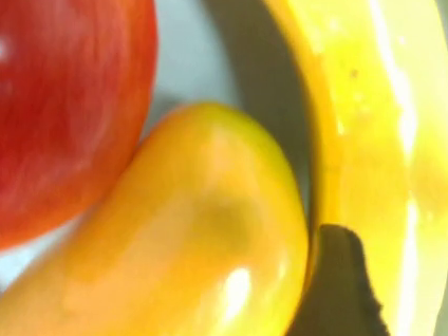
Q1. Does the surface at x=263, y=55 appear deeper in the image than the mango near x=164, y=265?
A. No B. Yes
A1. B.

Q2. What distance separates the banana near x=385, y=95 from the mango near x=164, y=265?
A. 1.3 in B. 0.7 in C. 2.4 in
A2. C.

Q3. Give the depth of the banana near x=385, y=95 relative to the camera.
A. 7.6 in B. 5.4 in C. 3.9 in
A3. B.

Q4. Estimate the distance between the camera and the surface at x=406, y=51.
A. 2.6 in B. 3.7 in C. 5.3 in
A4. C.

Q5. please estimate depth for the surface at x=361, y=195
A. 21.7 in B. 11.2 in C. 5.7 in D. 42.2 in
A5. C.

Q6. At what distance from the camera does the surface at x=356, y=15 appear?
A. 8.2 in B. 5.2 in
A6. B.

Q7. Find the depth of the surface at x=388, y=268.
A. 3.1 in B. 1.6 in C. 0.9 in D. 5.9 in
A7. D.

